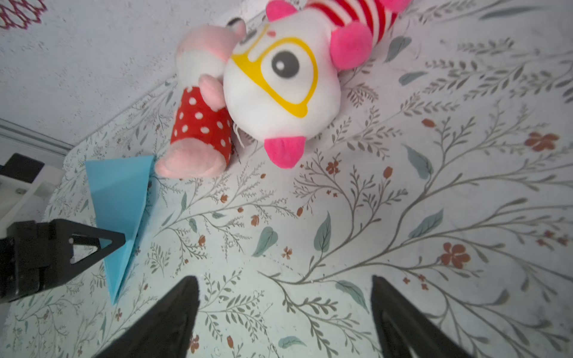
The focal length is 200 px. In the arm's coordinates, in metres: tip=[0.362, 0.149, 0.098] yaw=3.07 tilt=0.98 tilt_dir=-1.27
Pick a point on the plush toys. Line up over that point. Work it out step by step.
Plush toys: at (279, 92)
Going straight down, the gripper lands at: (333, 279)
Offset right in the image ≈ -0.008 m
Offset up in the image ≈ 0.126 m
Image right, in the arm's axes = (cos(yaw), sin(yaw)) = (cos(3.07), sin(3.07)) = (-0.997, 0.072)
Image up, in the arm's axes = (-sin(yaw), cos(yaw)) = (-0.072, -0.997)
Move = offset right × image right + offset up × image up = -0.008 × (-0.997, 0.072) + 0.126 × (-0.072, -0.997) = (-0.001, -0.126) m
New position = tip + move = (0.362, 0.149) + (-0.001, -0.126) = (0.361, 0.023) m
Length of the move = √((-0.001)² + (-0.126)²) = 0.126 m
Lined up already (within 0.02 m)? 0.126 ≥ 0.02, so no
